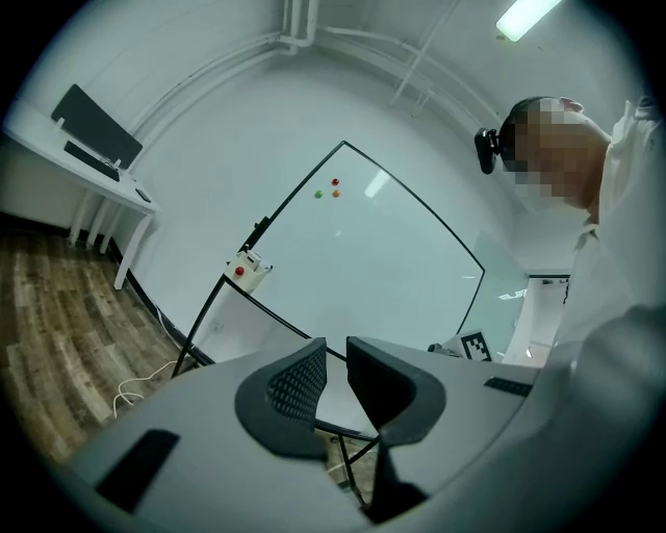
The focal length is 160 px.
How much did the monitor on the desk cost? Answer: I can't tell from the photo.
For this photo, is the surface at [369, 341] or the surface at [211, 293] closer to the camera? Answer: That's the surface at [369, 341].
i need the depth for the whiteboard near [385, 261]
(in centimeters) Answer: I'd say 70.7 cm.
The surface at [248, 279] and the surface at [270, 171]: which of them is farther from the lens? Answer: The surface at [270, 171] is the farther one.
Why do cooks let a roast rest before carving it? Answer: Resting helps the meat hold on to its juices when it's cut.
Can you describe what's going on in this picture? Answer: A fisheye view past a dark two-jawed gripper shows a person in white wearing a head-mounted device, in a room with a whiteboard, a white desk holding a monitor, and a wood-look floor.
